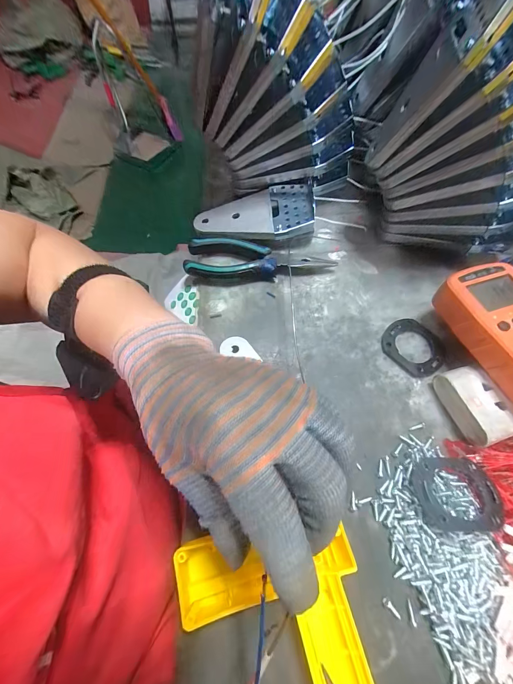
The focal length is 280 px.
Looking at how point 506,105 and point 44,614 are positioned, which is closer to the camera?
point 44,614

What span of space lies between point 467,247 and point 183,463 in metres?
0.350

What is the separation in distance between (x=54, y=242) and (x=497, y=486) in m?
0.414

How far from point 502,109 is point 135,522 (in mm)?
478

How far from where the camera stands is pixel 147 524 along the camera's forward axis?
312 mm

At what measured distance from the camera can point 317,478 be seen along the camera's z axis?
0.118m

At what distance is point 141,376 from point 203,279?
0.171 meters

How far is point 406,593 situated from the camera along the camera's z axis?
0.661 feet

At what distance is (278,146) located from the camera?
11.68 inches

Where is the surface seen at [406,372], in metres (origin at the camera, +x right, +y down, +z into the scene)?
(0.143, 0.030, 0.270)

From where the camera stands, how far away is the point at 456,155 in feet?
0.783

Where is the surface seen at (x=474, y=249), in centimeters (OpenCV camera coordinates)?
(23.6, -10.0, 30.7)

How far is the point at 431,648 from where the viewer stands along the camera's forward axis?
19.0cm

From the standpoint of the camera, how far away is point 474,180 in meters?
0.250

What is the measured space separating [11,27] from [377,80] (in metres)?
2.437

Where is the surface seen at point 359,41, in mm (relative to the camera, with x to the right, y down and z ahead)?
(92, -269, 254)

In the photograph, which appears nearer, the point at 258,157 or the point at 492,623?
the point at 492,623

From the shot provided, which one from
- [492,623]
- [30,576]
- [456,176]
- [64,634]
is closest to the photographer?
[30,576]

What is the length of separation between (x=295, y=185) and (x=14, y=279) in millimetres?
293

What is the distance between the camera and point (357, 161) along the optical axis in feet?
1.062

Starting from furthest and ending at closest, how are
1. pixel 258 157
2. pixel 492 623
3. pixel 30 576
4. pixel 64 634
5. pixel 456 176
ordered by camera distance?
1. pixel 258 157
2. pixel 456 176
3. pixel 64 634
4. pixel 492 623
5. pixel 30 576

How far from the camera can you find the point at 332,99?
0.866ft

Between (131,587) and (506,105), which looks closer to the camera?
(506,105)
